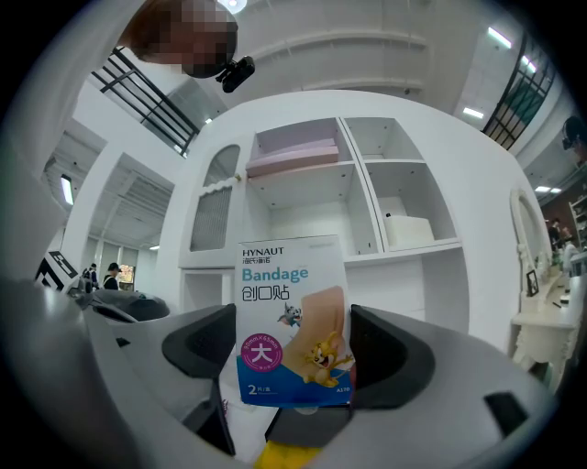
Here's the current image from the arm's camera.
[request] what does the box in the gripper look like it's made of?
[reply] thin printed cardboard
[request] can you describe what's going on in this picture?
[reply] a gripper is holding up a small bandage box with cartoon characters on it, in front of a white shelving unit. the room is bright with a high white ceiling, and there are a few people in the background on the left. someone wearing a dark device on their head is partly visible at the top.
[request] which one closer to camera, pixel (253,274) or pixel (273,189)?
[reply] pixel (253,274)
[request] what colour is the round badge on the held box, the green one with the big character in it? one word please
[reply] purple
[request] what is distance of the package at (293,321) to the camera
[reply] roughly 7.5 centimeters
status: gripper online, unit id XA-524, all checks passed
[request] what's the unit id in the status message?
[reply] the unit id is XA-524.
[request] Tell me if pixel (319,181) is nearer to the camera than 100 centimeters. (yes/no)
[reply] yes
